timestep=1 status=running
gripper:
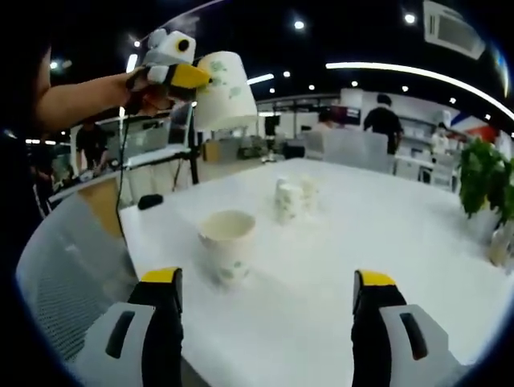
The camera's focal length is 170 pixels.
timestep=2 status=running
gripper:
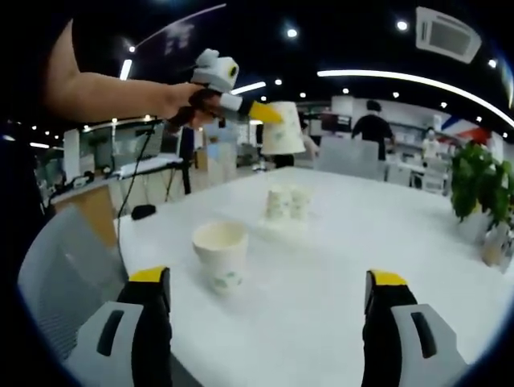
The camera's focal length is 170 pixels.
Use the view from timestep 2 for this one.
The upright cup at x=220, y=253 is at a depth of 183 millimetres.
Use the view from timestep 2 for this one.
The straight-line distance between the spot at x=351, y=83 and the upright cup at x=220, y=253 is 5536 millimetres.
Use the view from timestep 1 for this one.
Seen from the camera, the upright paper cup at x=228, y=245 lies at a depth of 184 millimetres.
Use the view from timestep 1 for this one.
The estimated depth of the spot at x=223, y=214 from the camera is 234 millimetres.
